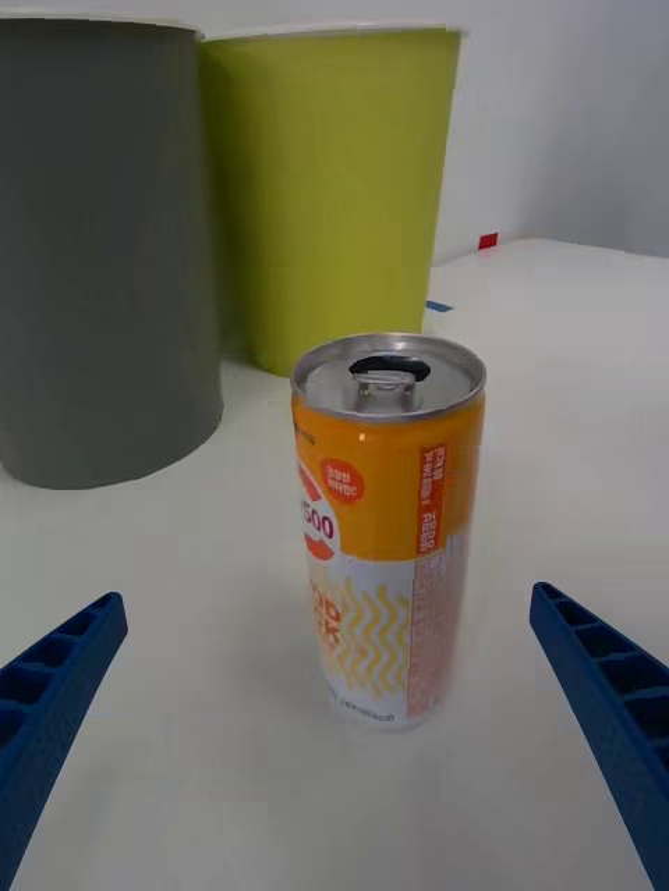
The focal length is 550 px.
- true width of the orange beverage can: 0.05 meters.
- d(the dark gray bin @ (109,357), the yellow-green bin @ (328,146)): 0.19 meters.
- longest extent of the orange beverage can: 0.14 meters.
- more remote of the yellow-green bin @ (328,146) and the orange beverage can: The yellow-green bin.
